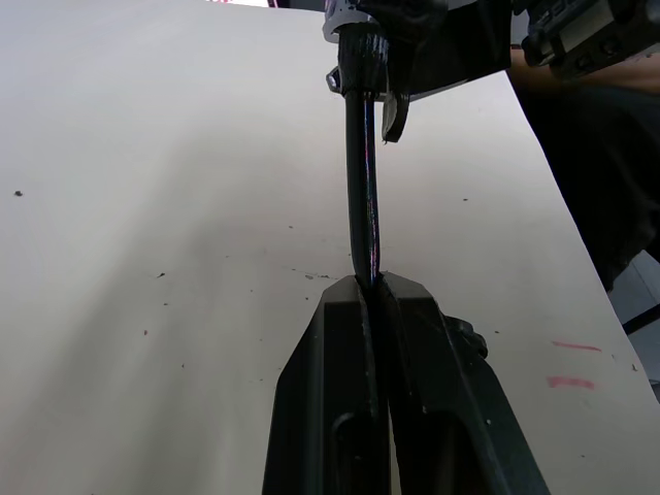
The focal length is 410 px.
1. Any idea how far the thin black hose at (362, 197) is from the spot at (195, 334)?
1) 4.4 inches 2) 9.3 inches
1
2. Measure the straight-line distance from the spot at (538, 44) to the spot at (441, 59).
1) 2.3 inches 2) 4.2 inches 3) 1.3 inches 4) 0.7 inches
3
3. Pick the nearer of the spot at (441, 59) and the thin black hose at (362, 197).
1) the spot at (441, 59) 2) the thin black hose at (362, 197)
2
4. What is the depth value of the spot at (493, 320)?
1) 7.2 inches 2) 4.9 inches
1
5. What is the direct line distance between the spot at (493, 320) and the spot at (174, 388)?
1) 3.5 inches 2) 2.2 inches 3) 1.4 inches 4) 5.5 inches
4
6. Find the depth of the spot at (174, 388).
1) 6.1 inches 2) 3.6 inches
1
